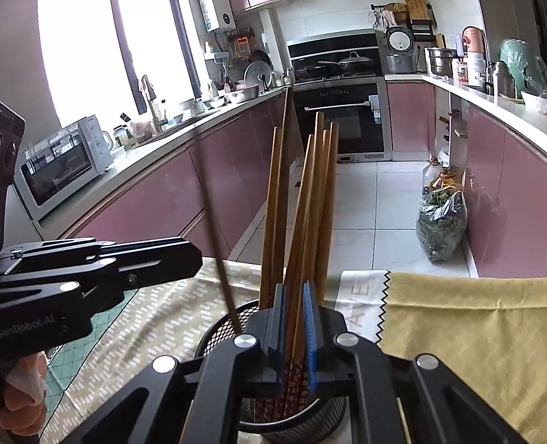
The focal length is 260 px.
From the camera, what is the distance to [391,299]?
0.770 feet

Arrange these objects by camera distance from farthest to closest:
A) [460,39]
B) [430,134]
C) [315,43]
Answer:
[315,43] > [430,134] > [460,39]

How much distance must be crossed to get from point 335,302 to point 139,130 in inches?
61.52

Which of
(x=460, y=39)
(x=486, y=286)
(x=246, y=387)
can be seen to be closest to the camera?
(x=246, y=387)

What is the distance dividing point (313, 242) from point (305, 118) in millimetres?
2300

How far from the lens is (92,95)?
46.67 inches

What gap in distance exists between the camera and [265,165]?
1.900 m

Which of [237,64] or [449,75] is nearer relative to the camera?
[449,75]

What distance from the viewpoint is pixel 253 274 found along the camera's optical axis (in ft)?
1.038

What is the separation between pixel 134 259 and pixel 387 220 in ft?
5.201

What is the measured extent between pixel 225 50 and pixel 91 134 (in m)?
1.933

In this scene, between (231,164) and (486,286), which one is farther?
(231,164)

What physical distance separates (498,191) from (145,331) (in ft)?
3.409

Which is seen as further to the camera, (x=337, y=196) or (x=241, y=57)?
(x=241, y=57)

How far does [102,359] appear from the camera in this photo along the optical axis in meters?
0.256

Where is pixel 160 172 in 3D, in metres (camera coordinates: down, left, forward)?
(-0.203, 0.460, 0.975)

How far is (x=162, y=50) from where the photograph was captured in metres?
1.703

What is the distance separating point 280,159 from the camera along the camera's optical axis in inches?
6.02

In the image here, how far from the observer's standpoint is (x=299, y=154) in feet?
8.059

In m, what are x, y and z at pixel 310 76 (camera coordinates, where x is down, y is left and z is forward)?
(-1.345, -0.325, 2.119)

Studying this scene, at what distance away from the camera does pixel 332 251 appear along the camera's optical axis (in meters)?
1.414

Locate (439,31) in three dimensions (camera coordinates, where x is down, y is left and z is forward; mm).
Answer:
(-1832, -1517, 1566)

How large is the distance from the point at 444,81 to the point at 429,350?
5.300ft
